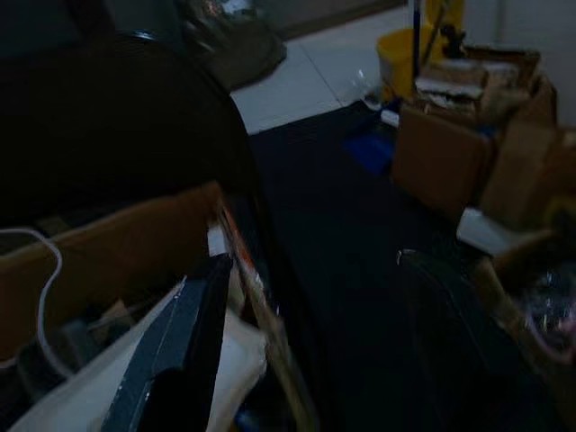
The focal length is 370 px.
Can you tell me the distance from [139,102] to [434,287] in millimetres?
363

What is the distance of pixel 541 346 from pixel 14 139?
60.6 cm

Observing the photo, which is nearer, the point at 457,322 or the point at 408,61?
the point at 457,322

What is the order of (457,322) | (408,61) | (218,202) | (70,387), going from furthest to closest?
(408,61)
(218,202)
(70,387)
(457,322)

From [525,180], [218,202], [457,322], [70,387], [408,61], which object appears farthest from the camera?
[408,61]

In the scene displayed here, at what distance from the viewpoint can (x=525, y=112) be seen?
29.90 inches

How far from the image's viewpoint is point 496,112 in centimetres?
76.4

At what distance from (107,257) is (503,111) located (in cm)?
78.6

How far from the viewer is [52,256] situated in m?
0.37

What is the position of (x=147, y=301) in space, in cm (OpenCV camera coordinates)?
(-14.6, 9.4, 38.3)

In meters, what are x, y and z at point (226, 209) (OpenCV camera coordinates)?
(-0.060, -0.002, 0.361)

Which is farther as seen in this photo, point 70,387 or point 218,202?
point 218,202

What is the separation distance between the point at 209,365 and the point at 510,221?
0.80m

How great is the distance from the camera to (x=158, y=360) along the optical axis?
69mm

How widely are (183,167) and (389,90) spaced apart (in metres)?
1.10

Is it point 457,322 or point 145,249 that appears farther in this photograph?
point 145,249

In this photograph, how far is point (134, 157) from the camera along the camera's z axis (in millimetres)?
391

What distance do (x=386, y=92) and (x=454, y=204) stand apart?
0.62 metres

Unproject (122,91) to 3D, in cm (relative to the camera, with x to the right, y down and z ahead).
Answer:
(-16.6, -12.0, 36.9)

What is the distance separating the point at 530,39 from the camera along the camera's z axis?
852 millimetres

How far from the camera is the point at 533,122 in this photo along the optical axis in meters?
0.72

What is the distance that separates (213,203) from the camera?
38.3 cm

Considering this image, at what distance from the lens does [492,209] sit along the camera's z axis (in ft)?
2.52
